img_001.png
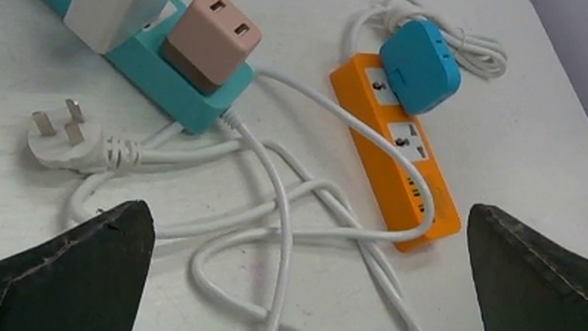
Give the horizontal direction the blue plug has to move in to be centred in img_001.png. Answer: left
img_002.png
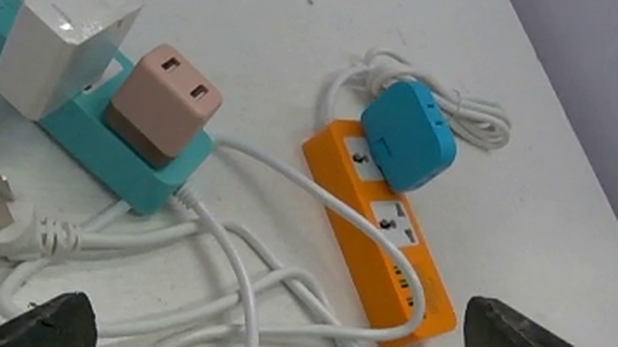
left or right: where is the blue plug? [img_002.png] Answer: right
